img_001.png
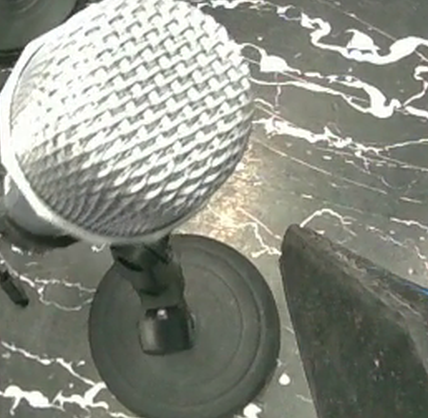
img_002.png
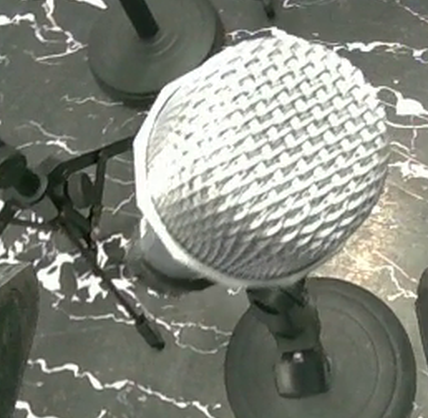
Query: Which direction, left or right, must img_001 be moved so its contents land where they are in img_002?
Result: Right.
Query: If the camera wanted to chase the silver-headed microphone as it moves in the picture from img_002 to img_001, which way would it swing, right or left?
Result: Left.
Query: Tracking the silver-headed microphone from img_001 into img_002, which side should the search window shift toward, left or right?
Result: Right.
